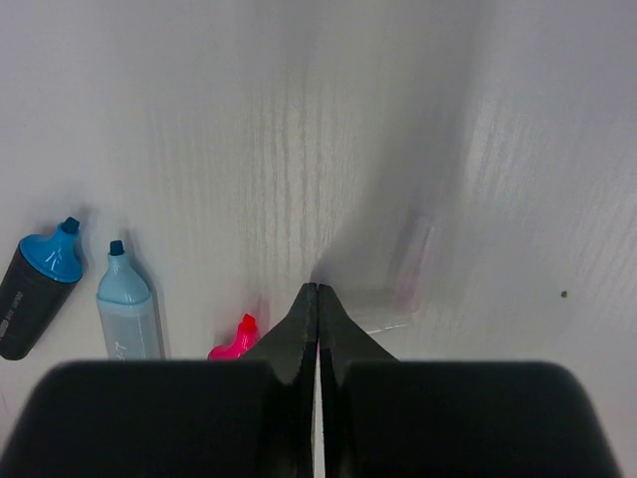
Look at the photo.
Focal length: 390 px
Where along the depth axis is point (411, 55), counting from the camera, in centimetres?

11.4 cm

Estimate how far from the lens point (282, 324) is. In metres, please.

0.103 m

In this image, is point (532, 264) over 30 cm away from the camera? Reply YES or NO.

NO

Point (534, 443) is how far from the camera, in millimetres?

30 mm

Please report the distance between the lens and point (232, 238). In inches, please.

5.9 in

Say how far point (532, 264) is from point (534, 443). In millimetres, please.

114 mm

